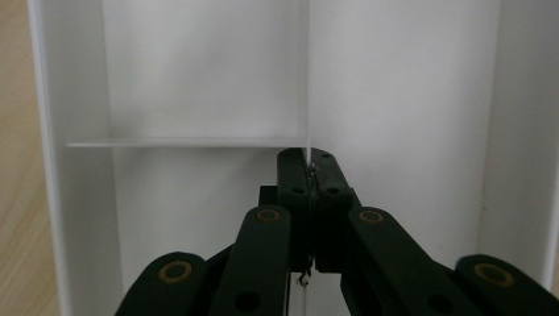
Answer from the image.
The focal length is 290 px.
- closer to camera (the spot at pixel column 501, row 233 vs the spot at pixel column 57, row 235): the spot at pixel column 57, row 235
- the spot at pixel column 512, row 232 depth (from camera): 11.3 centimetres
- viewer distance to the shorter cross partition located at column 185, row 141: 11.2 centimetres
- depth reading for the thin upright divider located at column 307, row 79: 11.1 centimetres
